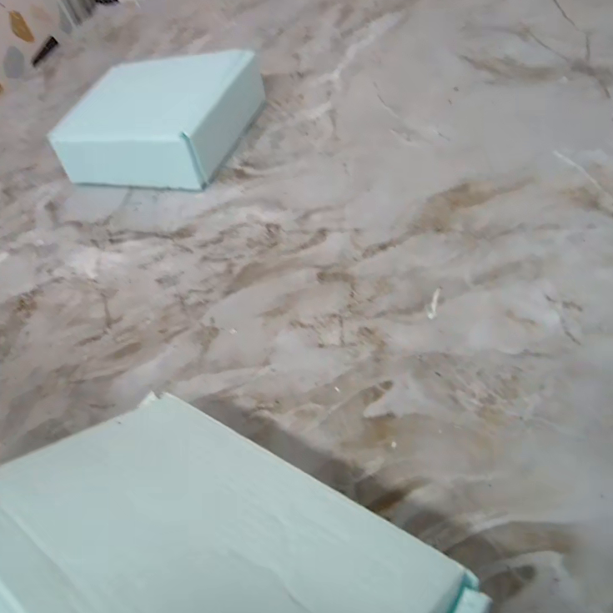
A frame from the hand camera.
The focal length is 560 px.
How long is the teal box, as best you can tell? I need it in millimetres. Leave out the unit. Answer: 172
